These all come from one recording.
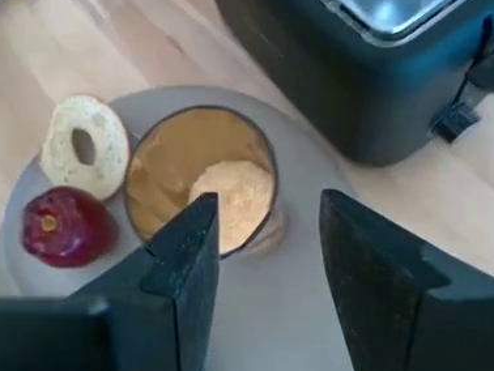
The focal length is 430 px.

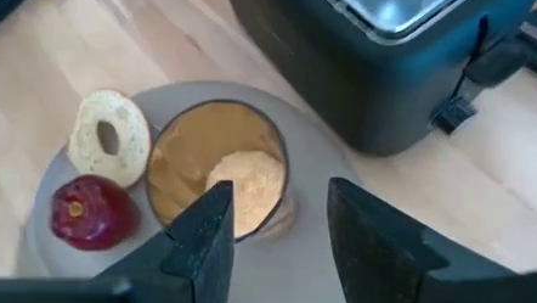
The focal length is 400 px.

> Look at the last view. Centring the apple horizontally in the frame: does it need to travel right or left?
right
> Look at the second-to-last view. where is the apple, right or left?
left
